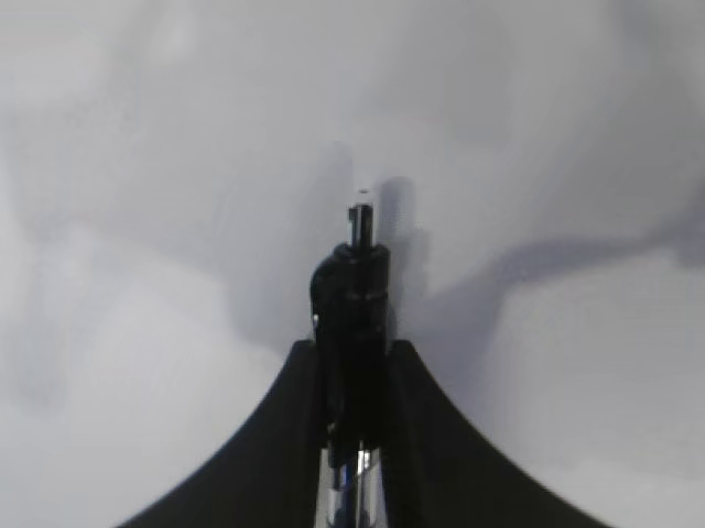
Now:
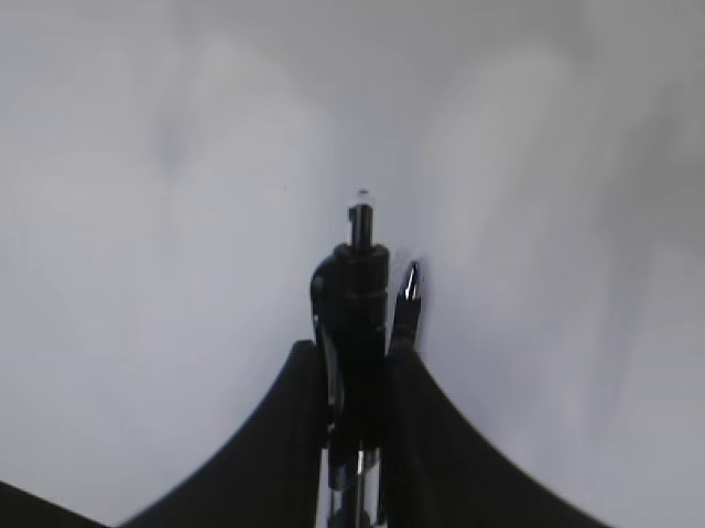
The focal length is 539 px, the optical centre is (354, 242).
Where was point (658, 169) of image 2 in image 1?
out of view
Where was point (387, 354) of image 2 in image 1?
on the gripper
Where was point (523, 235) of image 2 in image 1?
out of view
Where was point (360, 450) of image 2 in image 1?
moved
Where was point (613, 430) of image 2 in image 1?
out of view
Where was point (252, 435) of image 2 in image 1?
on the gripper
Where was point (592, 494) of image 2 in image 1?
out of view
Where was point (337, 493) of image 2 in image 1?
moved
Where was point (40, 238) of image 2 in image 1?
out of view
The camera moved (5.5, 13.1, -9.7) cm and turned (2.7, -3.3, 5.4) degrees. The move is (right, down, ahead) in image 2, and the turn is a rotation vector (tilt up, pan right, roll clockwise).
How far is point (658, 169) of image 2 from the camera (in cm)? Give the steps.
Same point in image 1: out of view, so can't triangulate
Estimated depth ≈ 22.4 cm
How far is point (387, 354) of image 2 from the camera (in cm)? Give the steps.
Same point in image 1: it moves with the camera, so can't triangulate
Estimated depth ≈ 10.6 cm
